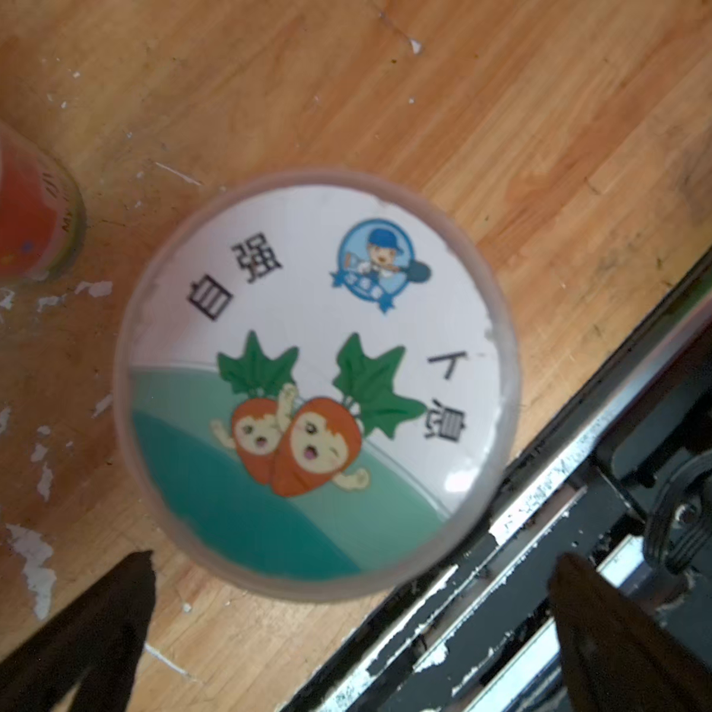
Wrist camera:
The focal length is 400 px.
### In this camera frame, is the seed container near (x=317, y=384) above or below where the gripper is pointing, i.e. should it move up or down? Use a full sentence.
To aim directly at the seed container, the end effector must shift, in its own camera frame, up.

### So is the black frame rail left of the fingers, or right of them? Use a full sentence.
To center on the black frame rail, the arm must translate right.

### Compute the distance along the gripper's forward axis from the finger tips to the black frame rail. Use a full sentence.
In the gripper's forward direction, the gap from the tips to the black frame rail measures 8.4 centimetres.

### Give the along-axis distance from the fingertip plane to the seed container. Use a full sentence.
Ignoring sideways offset, the seed container is ahead of the fingertips along the tool axis by 0.5 centimetres.

